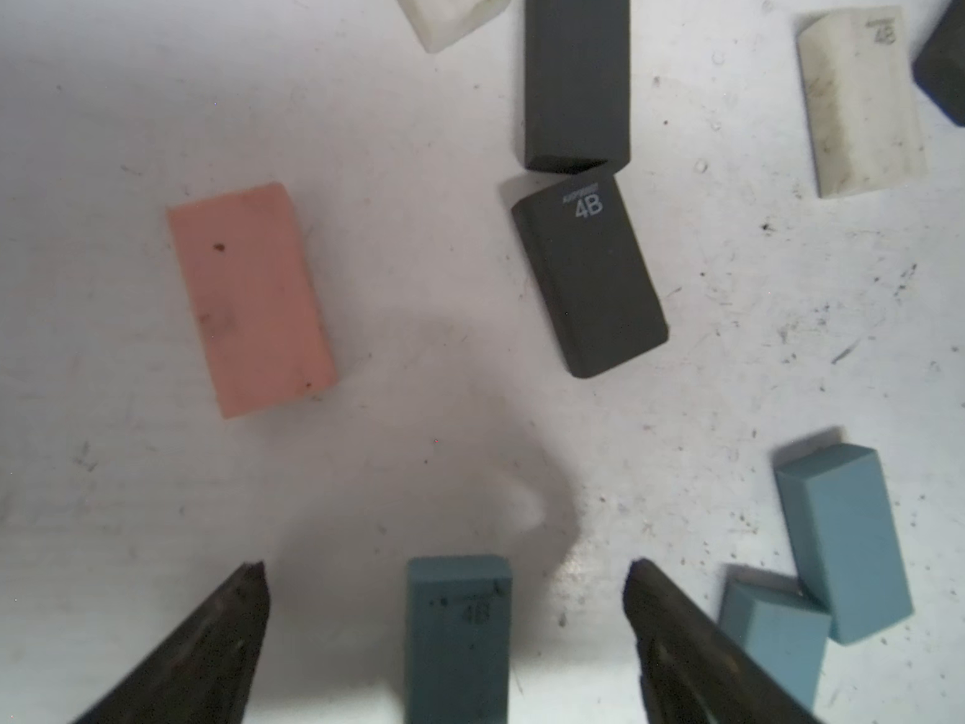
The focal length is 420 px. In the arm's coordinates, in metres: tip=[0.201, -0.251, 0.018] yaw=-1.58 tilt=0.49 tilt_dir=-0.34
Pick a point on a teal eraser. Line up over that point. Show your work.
Teal eraser: at (457, 638)
Spot straight below the gripper: (440, 578)
Error right in the picture ≈ 0.003 m
Error up in the picture ≈ -0.013 m
Picture right, in the arm's axes = (cos(yaw), sin(yaw)) = (cos(-1.58), sin(-1.58)) = (-0.009, -1.000)
Picture up, in the arm's axes = (-sin(yaw), cos(yaw)) = (1.000, -0.009)
Move = error right × picture right + error up × picture up = 0.003 × (-0.009, -1.000) + (-0.013) × (1.000, -0.009) = (-0.013, -0.003) m
Goal = tip + move = (0.201, -0.251) + (-0.013, -0.003) = (0.188, -0.254) m
Length of the move = √((-0.013)² + (-0.003)²) = 0.013 m
Lined up before moving (within 0.02 m)? 0.013 < 0.02, so yes
